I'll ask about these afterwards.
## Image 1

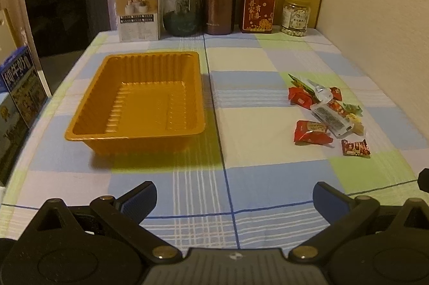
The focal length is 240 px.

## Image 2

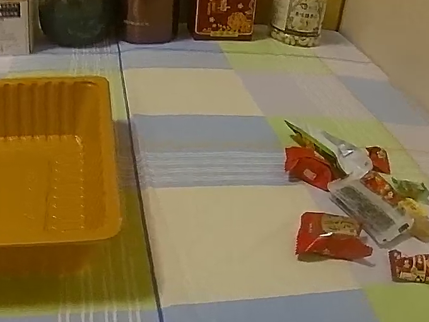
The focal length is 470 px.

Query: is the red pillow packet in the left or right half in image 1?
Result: right
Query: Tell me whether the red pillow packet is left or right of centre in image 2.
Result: right
